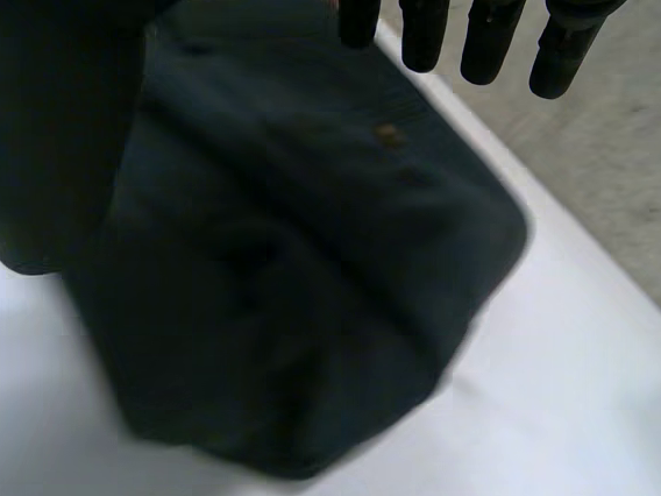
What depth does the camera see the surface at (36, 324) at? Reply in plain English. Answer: It's about 0.144 m away.
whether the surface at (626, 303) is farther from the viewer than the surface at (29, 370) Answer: Yes
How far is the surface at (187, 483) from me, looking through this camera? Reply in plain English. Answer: That's 0.137 m.
